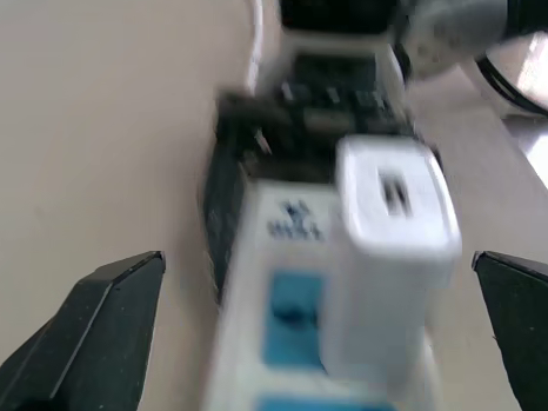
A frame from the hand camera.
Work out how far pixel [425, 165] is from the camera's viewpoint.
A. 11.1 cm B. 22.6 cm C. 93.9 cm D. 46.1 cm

A. 11.1 cm

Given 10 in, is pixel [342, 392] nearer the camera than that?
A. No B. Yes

B. Yes

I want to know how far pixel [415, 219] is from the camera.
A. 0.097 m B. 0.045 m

A. 0.097 m

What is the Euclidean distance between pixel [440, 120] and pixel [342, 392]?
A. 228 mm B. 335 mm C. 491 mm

A. 228 mm

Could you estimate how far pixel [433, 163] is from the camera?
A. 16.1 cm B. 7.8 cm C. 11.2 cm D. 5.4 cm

C. 11.2 cm

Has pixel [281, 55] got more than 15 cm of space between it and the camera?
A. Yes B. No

A. Yes

